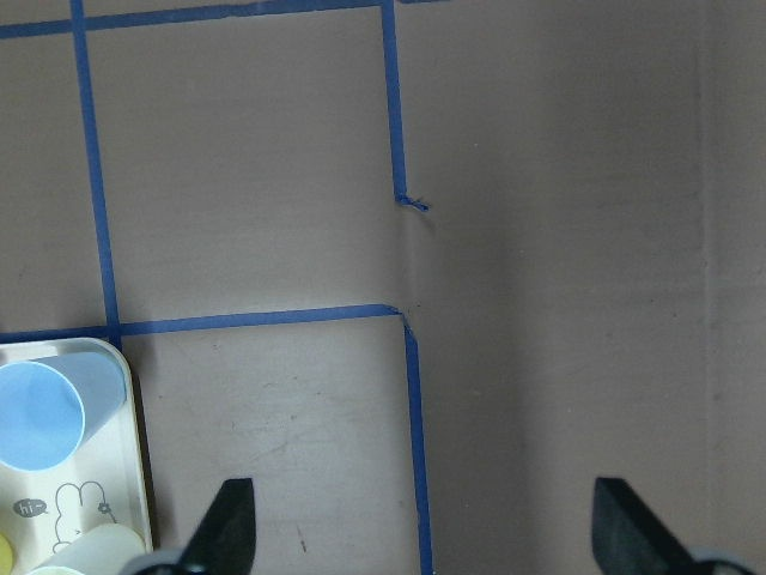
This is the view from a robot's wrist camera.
Going 0.5 m along the direction the fingers point: short of the blue cup still? Reply YES or NO.
NO

Left/right offset of the blue cup with respect to the end effector, in m? Use a full sentence.
The arm's lateral step to align the jaws with the blue cup is 0.278 m to the left.

